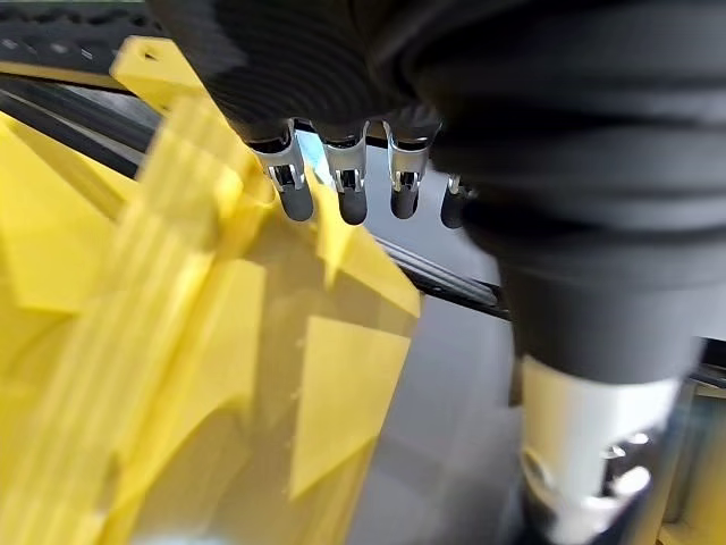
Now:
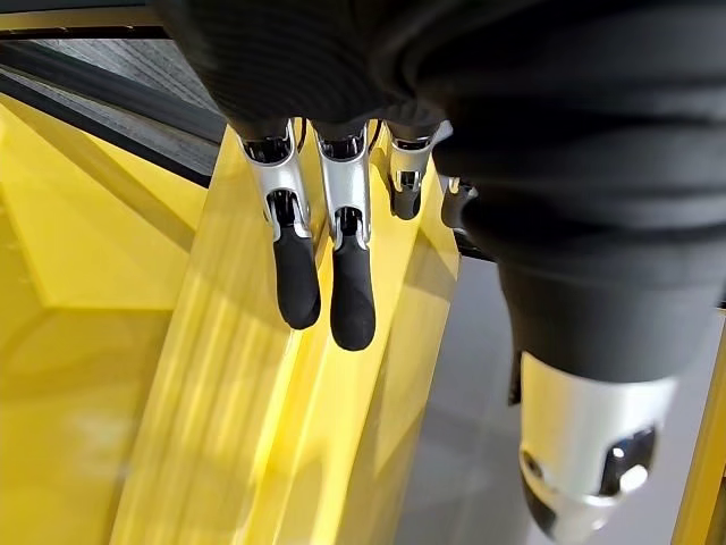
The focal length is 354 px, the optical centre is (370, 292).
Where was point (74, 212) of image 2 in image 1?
[57, 222]
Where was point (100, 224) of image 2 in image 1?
[81, 235]
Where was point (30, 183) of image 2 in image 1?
[19, 192]
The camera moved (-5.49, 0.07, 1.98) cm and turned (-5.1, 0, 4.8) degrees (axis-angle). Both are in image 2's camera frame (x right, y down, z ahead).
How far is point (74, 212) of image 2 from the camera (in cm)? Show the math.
Match in image 1: (57, 222)
Lens distortion: small
Without the rotation = (57, 222) rotated by (5.1, 0, -4.8) degrees = (45, 216)
Disparity in x = 45 - 74 = -29 px
Pixels from centre = 45 - 370 = -325 px
Depth = (focal length * move right - pixels from centre * move ahead) / disparity = (354 * (-5.49) - (-325) * 1.98) / (-29) = (-1943.46 - (-643.5)) / (-29) = -1299.96 / (-29) = 44.8 cm
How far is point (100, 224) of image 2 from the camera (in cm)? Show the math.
Match in image 1: (81, 235)
Lens distortion: small
Without the rotation = (81, 235) rotated by (5.1, 0, -4.8) degrees = (71, 227)
Disparity in x = 71 - 100 = -29 px
Pixels from centre = 71 - 370 = -299 px
Depth = (focal length * move right - pixels from centre * move ahead) / disparity = (354 * (-5.49) - (-299) * 1.98) / (-29) = (-1943.46 - (-592.02)) / (-29) = -1351.44 / (-29) = 46.6 cm
